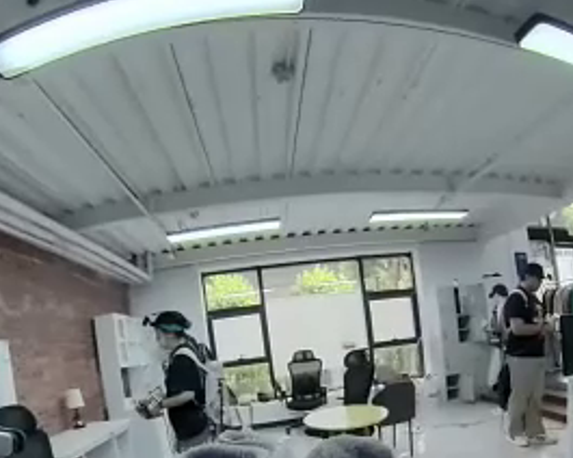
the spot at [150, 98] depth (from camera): 226 cm.
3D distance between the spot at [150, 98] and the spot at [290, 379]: 397 cm.
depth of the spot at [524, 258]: 539 cm.
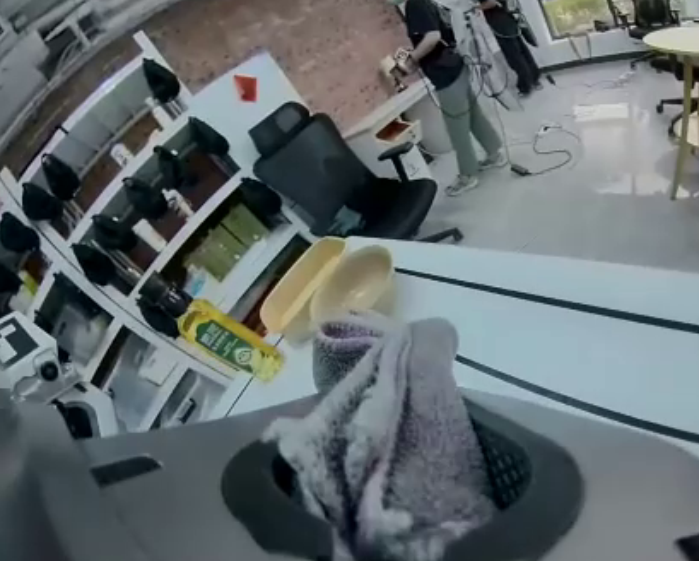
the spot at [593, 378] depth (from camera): 12 cm.
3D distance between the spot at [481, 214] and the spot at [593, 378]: 161 cm.
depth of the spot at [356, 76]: 216 cm.
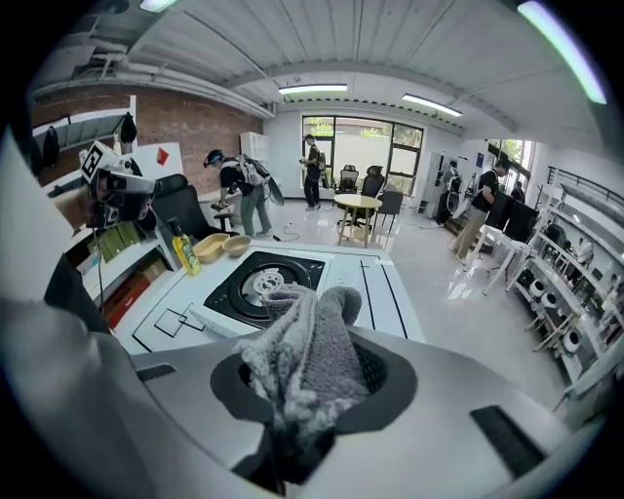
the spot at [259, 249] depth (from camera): 61 cm.
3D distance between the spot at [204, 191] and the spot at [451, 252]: 472 cm.
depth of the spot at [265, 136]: 337 cm.
